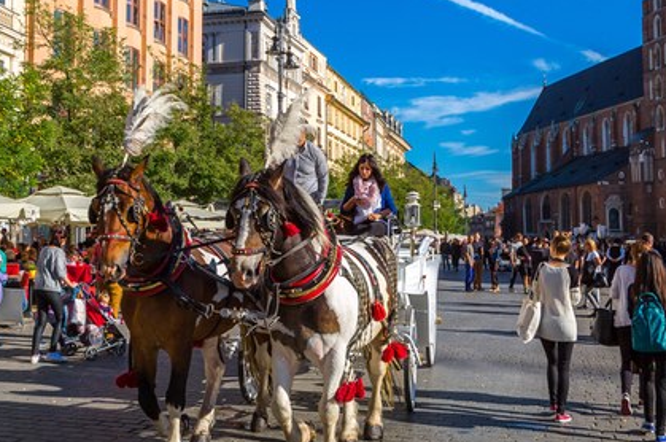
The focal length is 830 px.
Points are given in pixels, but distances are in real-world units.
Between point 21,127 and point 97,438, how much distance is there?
551 inches

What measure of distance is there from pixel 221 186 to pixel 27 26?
939 centimetres

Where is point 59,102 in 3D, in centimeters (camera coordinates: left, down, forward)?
(897, -389, 2659)

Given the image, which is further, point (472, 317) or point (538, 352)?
point (472, 317)

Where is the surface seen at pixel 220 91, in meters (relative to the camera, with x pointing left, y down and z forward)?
(7.66, -8.79, 55.22)

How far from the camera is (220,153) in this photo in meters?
34.3

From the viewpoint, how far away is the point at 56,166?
25.7 m

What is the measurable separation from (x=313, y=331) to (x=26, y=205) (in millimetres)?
11462

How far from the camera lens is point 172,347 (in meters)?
6.22

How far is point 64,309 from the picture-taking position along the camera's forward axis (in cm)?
1264

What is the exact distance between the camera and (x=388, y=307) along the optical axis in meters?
7.59

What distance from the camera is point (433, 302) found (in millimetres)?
10867

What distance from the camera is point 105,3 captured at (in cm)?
3751

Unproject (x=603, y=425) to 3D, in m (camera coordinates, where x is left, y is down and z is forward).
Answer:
(-2.73, 2.05, 8.59)

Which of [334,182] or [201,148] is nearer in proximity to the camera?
[201,148]

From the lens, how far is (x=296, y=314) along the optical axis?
19.9 feet

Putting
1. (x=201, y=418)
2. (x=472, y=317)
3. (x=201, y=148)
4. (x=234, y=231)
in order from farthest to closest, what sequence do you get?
(x=201, y=148)
(x=472, y=317)
(x=201, y=418)
(x=234, y=231)

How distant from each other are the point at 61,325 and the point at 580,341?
9.65m

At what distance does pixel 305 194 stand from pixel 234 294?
3.31ft

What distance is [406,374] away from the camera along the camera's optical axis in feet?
28.7

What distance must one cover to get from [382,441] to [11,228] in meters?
25.4

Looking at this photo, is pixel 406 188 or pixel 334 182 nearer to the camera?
pixel 334 182

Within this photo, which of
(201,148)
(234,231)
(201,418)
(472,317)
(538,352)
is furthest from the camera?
(201,148)
